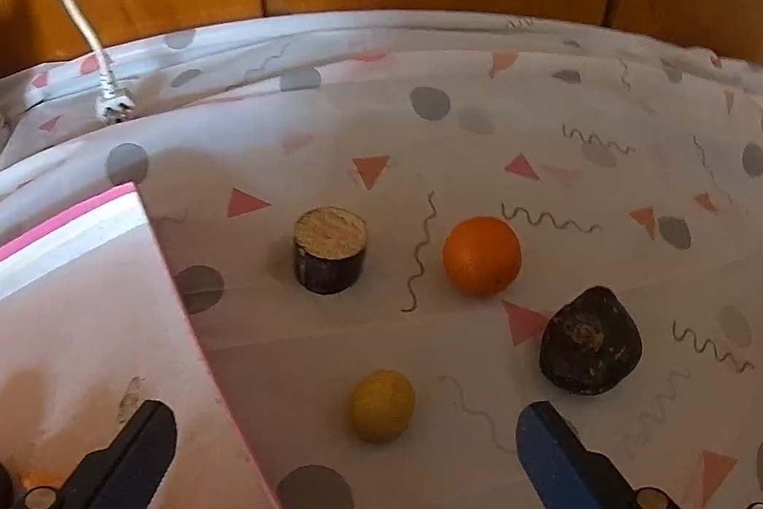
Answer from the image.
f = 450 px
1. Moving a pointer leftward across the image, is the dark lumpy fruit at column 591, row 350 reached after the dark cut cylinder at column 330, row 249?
no
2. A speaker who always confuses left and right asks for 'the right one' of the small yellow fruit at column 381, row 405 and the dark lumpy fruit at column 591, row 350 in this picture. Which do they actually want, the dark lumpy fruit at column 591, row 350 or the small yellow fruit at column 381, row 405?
the small yellow fruit
